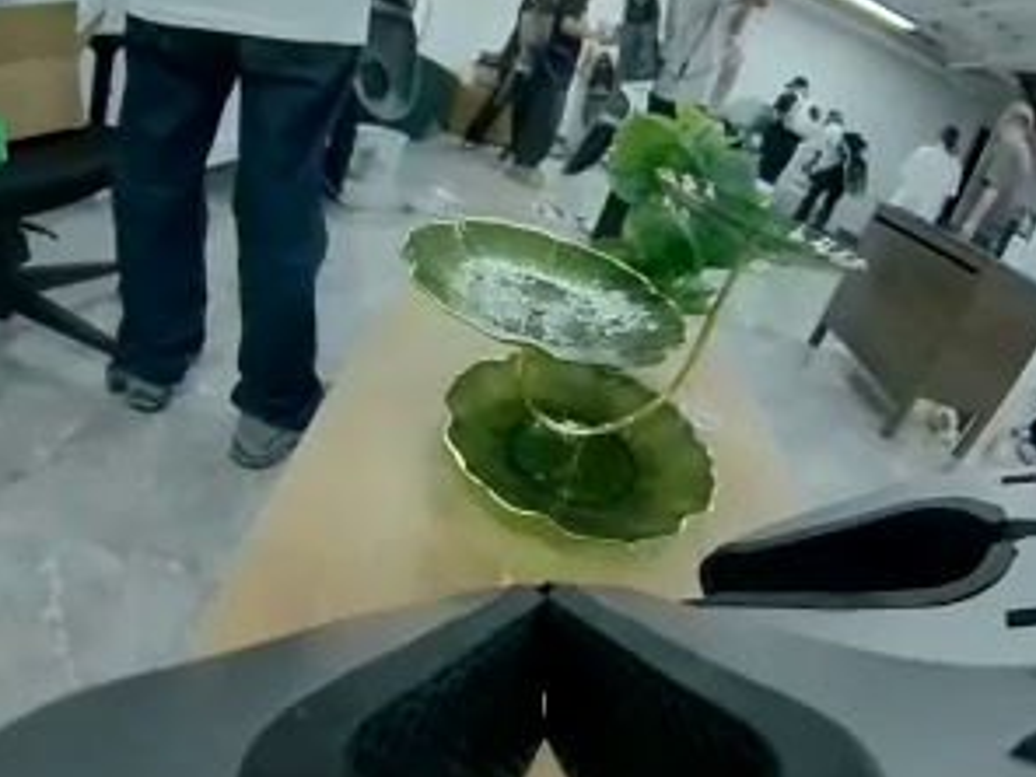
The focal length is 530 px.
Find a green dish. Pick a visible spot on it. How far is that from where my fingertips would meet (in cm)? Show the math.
Where the fingertips would meet: at (579, 563), depth: about 11.0 cm
Green dish: at (631, 484), depth: about 45.8 cm
Forward = object depth - fingertip depth = 45.8 - 11.0 = 34.8 cm
Right of the fingertips: about 7.1 cm
Down from the fingertips: about 9.4 cm
Distance = sqrt(forward^2 + right^2 + down^2) = sqrt(34.8^2 + 7.1^2 + 9.4^2) = 36.7 cm
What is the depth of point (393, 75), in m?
1.923
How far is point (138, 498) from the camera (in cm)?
73.6
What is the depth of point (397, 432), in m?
0.445
